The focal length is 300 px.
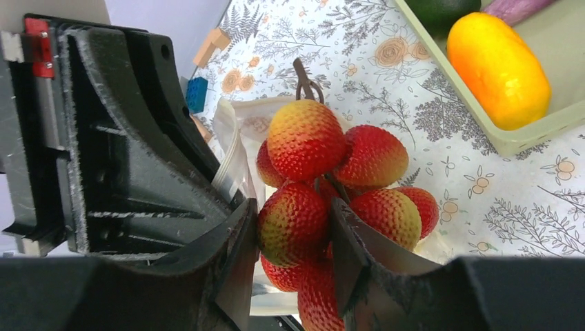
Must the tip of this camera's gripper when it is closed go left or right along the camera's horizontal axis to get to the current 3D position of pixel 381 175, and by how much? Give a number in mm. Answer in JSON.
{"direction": "right", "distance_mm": 44}

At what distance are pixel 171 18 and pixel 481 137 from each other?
607 mm

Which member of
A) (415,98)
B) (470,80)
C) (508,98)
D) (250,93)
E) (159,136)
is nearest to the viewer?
(159,136)

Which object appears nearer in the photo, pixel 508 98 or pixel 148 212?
pixel 148 212

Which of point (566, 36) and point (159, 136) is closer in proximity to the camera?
point (159, 136)

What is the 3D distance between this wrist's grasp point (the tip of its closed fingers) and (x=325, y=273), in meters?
0.036

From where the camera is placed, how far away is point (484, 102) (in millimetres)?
249

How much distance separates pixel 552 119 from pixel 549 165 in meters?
0.086

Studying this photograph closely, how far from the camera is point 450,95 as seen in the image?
1.024ft

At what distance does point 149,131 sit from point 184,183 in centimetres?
2.7

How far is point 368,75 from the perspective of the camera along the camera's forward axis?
373 millimetres

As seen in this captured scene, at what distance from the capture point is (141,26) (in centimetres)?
57.5

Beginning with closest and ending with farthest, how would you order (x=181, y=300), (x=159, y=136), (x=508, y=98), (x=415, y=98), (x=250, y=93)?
(x=181, y=300) → (x=159, y=136) → (x=508, y=98) → (x=415, y=98) → (x=250, y=93)

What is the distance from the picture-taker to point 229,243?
0.300 feet

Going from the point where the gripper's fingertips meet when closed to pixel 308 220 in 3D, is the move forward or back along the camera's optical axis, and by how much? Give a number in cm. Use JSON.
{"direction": "back", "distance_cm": 2.0}

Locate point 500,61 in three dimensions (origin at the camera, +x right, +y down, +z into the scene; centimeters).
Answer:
(16.6, -8.7, 23.8)

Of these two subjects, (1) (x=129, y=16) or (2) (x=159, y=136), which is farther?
(1) (x=129, y=16)

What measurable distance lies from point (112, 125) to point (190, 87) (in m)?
0.470

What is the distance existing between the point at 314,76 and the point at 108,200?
13.38 inches

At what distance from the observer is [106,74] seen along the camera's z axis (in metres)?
0.111

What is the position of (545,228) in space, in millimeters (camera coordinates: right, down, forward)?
(208, 50, 245)

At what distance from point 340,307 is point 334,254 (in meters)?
0.019

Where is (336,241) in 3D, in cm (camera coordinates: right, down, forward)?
(1.6, 2.8, 11.5)

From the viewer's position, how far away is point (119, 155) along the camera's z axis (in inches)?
5.23

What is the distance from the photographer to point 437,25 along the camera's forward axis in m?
0.295

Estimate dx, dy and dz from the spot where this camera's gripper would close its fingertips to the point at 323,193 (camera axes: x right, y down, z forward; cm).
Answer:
(1.5, -0.6, 0.0)

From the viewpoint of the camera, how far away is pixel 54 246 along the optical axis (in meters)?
0.131
